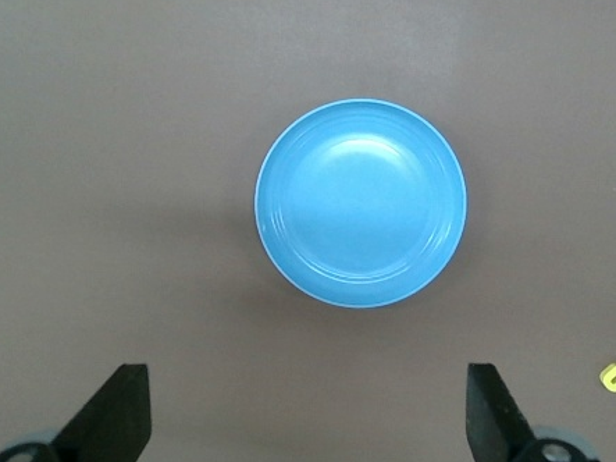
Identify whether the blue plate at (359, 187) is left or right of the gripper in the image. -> right
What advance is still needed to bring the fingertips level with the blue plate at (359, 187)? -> approx. 35.7 cm
